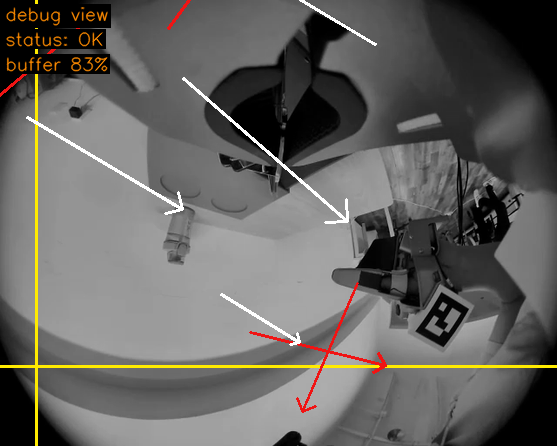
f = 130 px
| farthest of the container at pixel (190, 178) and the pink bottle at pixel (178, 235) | pink bottle |
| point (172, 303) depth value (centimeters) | 37.4 |
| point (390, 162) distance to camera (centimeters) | 96.4 |
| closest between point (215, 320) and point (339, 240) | point (215, 320) |
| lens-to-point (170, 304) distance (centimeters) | 36.8 |
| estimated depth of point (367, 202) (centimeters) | 34.8 |
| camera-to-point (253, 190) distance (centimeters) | 24.1 |
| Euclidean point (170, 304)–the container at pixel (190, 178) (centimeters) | 48.7 |
